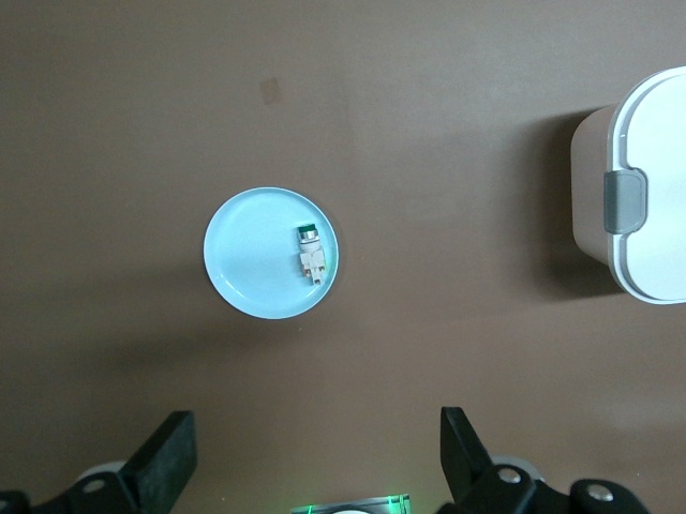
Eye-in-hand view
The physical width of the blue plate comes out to 7.4 inches.
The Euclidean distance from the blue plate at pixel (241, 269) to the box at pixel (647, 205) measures 19.2 inches.
